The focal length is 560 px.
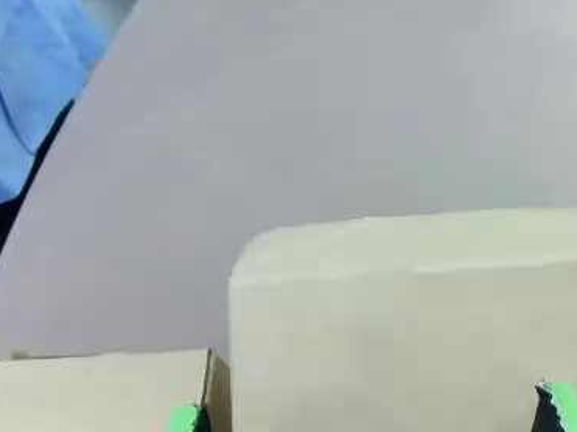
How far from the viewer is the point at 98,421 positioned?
231 mm

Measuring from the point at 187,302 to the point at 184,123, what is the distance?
19.2cm

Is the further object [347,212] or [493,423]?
[347,212]

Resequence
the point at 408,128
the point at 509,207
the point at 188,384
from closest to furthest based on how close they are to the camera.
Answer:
the point at 188,384, the point at 509,207, the point at 408,128

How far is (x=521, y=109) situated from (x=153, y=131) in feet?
1.05

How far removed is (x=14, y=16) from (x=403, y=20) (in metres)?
0.45

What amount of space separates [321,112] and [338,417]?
34.3 centimetres

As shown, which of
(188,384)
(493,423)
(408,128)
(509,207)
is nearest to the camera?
(493,423)

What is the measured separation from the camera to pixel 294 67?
51.3 cm

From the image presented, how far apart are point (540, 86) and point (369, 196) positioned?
179 millimetres

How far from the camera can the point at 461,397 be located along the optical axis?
143 millimetres

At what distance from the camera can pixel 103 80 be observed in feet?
1.95

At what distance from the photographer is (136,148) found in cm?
49.8

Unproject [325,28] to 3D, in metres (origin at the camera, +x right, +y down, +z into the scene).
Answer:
(0.035, -0.188, 0.546)

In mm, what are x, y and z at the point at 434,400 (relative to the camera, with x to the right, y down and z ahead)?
(40, 50, 145)

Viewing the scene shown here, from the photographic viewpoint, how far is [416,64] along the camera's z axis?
1.559ft

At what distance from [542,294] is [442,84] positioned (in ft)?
1.08

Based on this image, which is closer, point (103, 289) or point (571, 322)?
point (571, 322)

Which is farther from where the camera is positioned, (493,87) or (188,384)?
(493,87)

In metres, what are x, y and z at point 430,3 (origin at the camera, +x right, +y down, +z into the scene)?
(0.139, -0.218, 0.534)

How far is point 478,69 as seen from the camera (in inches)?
17.83

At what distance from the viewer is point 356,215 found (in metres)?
0.38

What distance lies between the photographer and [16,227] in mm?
479
